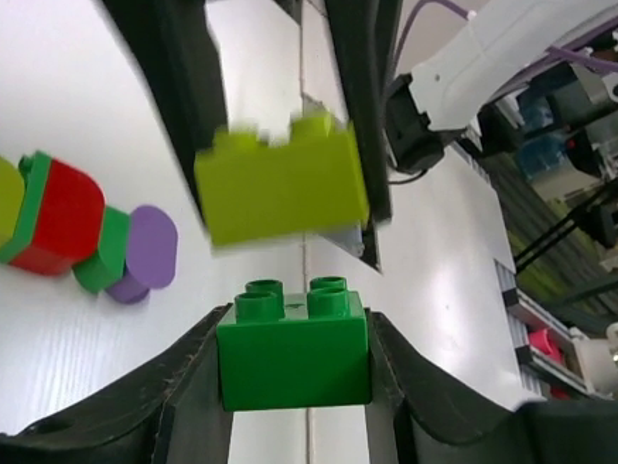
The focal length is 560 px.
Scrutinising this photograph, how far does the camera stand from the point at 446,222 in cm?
88.7

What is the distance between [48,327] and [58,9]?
0.854 feet

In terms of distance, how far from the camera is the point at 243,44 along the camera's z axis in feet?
2.095

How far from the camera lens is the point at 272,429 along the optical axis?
430 millimetres

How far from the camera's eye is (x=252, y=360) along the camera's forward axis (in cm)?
11.6

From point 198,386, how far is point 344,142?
5.3 centimetres

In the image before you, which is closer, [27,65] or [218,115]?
[218,115]

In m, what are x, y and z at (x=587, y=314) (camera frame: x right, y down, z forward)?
(1.608, 0.477, 3.128)

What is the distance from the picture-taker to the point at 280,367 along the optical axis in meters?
0.116

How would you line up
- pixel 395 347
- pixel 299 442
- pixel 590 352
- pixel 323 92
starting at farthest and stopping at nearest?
pixel 590 352 → pixel 323 92 → pixel 299 442 → pixel 395 347

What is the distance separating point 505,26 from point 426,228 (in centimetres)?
40.4

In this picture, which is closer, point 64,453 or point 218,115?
point 64,453

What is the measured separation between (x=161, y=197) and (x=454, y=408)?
395 millimetres

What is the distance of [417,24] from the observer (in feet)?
2.750

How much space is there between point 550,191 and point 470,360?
422.5 centimetres

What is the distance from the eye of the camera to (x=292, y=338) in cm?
11.5

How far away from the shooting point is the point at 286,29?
0.737 m

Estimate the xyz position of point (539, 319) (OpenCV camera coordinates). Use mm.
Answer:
(422, 159, 997)

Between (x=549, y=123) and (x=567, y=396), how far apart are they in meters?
1.502

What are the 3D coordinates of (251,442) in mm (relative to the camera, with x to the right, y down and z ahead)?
(-43, 157, 409)

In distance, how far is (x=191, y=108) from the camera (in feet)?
0.399

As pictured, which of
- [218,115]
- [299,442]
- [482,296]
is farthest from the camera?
[482,296]

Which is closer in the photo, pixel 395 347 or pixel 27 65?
pixel 395 347
